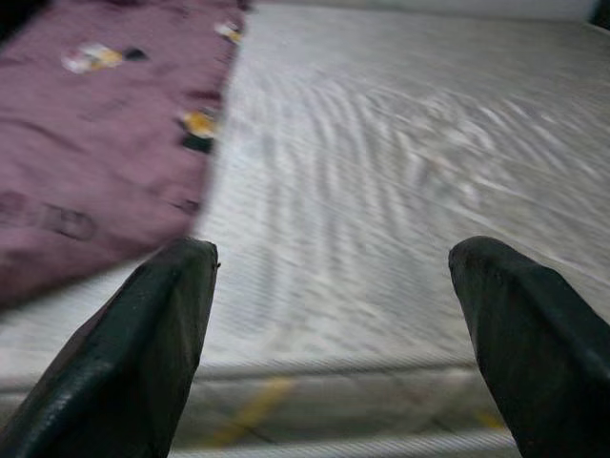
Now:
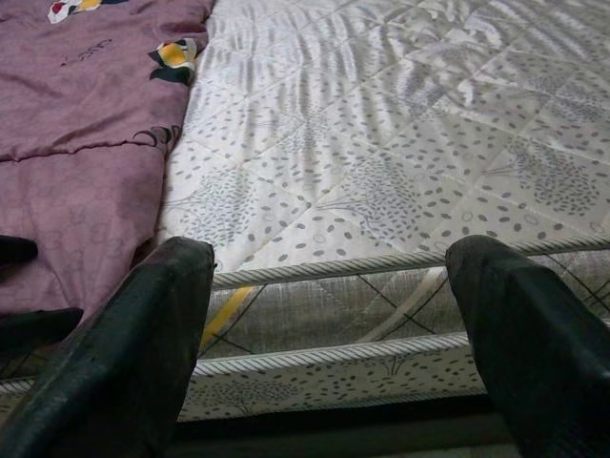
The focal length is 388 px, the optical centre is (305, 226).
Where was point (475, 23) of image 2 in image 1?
[468, 125]
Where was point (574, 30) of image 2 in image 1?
[551, 143]
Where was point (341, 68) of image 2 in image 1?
[356, 155]
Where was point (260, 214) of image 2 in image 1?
[289, 300]
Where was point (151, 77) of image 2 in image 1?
[175, 144]
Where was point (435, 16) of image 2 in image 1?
[433, 114]
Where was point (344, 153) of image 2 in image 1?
[367, 244]
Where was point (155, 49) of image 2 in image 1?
[180, 115]
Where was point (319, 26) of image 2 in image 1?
[333, 110]
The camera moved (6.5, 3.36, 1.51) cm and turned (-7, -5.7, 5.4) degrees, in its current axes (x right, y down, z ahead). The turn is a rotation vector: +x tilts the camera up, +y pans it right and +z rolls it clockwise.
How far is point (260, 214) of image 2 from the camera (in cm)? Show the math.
Match in image 1: (289, 300)
Lens distortion: small
Corrected for the turn = (289, 300) rotated by (7, 5.7, -5.4) degrees = (332, 251)
Disparity in x = 332 - 260 = 72 px
Pixels from centre = 332 - 305 = 27 px
Depth = (focal length × move right - pixels from centre × move ahead) / disparity = (388 × 6.5 - 27 × 1.51) / 72 = (2522 - 40.77) / 72 = 2481.23 / 72 = 34.5 cm
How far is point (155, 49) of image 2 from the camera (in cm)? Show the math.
Match in image 1: (180, 115)
Lens distortion: small
Corrected for the turn = (180, 115) rotated by (7, 5.7, -5.4) degrees = (205, 77)
Disparity in x = 205 - 155 = 50 px
Pixels from centre = 205 - 305 = -100 px
Depth = (focal length × move right - pixels from centre × move ahead) / disparity = (388 × 6.5 - (-100) × 1.51) / 50 = (2522 - (-151)) / 50 = 2673 / 50 = 53.5 cm
